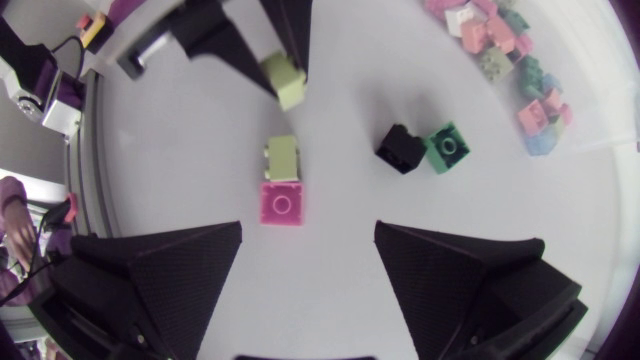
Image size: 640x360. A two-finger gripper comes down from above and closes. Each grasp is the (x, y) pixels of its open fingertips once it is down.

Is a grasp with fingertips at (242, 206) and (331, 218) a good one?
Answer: Yes

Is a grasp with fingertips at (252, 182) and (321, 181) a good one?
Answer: Yes

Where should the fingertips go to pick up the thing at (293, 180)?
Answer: [[254, 184], [320, 184]]

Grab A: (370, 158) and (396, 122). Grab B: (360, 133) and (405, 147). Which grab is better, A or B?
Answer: A

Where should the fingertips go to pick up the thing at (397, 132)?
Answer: [[359, 129], [432, 175]]

